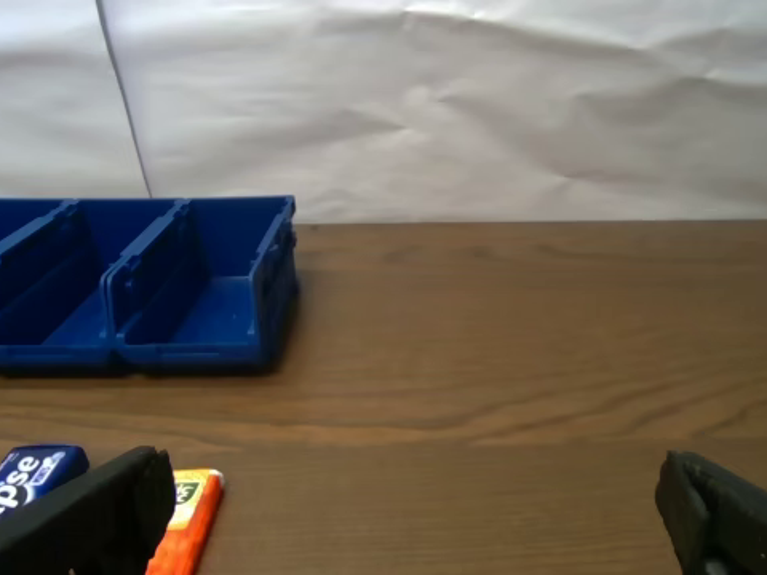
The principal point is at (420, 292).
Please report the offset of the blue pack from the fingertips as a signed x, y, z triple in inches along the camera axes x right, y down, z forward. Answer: -8.0, 2.5, 6.9
